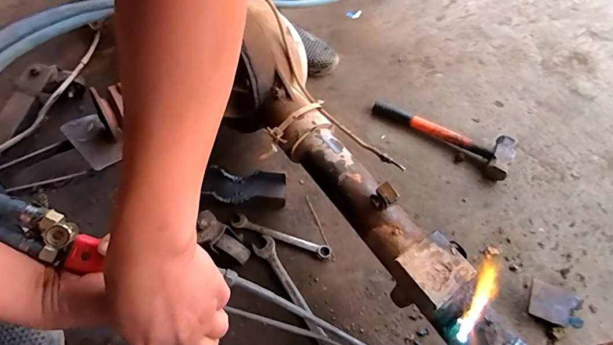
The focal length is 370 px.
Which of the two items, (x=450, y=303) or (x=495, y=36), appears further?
(x=495, y=36)

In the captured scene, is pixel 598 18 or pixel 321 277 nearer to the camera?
pixel 321 277

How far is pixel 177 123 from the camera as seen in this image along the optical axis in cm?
25.3

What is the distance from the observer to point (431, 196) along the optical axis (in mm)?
768

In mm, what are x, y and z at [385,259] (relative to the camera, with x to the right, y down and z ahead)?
(115, 126, 534)

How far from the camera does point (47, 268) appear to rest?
0.36 m

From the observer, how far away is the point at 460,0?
3.477 ft

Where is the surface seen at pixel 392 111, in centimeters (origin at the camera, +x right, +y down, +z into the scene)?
(19.5, -13.9, 83.6)

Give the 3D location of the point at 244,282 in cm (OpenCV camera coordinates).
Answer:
(-6.7, 11.8, 39.6)

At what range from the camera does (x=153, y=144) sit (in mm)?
254

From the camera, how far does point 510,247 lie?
703 millimetres

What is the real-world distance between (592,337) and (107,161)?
87.5 centimetres

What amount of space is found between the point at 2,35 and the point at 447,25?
3.196 ft

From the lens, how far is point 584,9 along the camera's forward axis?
1049mm

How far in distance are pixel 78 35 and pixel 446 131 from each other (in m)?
0.97

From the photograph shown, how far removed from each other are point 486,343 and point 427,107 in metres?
0.57

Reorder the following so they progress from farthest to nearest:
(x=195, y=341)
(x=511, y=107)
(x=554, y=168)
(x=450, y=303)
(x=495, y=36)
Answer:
1. (x=495, y=36)
2. (x=511, y=107)
3. (x=554, y=168)
4. (x=450, y=303)
5. (x=195, y=341)

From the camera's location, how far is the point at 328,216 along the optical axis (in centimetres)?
74.4

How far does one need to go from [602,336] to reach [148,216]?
29.06 inches

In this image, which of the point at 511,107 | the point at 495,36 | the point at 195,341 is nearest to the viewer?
the point at 195,341

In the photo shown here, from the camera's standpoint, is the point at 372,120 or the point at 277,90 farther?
the point at 372,120

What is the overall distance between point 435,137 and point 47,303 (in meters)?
0.75

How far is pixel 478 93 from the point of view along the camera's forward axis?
35.39 inches
